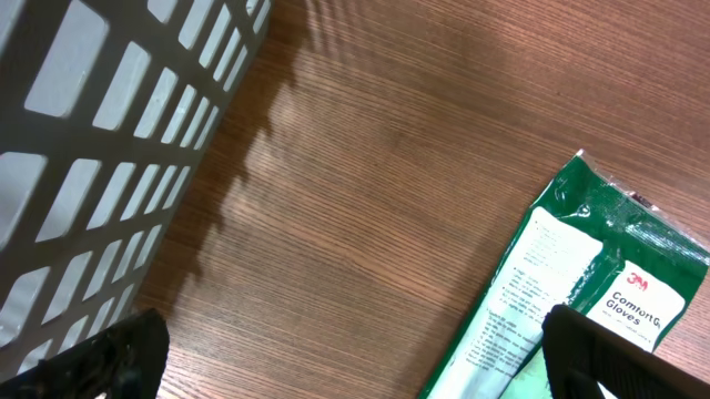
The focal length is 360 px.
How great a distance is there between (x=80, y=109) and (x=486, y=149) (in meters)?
0.23

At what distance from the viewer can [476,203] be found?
25.7cm

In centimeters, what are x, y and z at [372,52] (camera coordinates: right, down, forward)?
(1.1, -10.4, 25.3)

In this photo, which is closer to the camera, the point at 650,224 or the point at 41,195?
the point at 41,195

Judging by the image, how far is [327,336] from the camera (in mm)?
254

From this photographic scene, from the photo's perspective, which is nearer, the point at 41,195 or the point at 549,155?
the point at 41,195

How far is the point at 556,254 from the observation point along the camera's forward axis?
9.57 inches

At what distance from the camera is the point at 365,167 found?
0.25 m

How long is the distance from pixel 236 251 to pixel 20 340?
0.14m

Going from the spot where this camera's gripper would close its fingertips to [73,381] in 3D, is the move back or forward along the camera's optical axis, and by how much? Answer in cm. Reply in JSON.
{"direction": "back", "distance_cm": 2.9}

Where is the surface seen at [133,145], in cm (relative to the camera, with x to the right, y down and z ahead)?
(-8.0, -2.0, 12.9)

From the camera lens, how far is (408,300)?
0.841 ft

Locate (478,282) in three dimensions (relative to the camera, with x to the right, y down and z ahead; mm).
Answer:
(88, 59, 258)

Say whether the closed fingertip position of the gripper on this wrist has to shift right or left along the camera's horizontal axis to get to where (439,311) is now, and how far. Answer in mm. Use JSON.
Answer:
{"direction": "right", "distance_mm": 61}

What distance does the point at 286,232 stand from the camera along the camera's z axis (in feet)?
0.83

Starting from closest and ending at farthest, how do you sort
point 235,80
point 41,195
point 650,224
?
1. point 41,195
2. point 235,80
3. point 650,224

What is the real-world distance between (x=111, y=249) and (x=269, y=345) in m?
0.14

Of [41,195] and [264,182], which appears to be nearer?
[41,195]

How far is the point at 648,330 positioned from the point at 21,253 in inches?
13.27

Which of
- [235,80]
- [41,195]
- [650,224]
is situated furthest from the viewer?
[650,224]

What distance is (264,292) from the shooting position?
0.25 metres

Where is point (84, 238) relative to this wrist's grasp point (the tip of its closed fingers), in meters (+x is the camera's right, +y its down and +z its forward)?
(-0.095, -0.020, 0.030)

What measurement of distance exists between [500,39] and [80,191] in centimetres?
26.4

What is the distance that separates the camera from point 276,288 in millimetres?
253

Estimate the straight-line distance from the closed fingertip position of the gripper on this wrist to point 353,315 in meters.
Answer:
0.17

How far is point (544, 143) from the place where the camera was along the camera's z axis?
10.19 inches

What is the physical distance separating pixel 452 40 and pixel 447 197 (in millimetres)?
112
